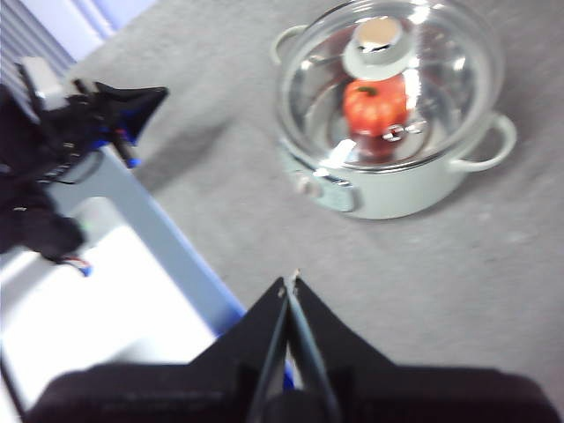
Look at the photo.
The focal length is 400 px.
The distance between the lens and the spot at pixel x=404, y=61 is 40 cm.
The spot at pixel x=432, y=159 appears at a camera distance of 39 cm.
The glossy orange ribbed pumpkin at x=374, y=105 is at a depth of 47 cm.
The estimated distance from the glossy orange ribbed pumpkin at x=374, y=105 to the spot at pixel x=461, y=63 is 11 cm.
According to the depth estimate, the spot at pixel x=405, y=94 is 47 cm from the camera.
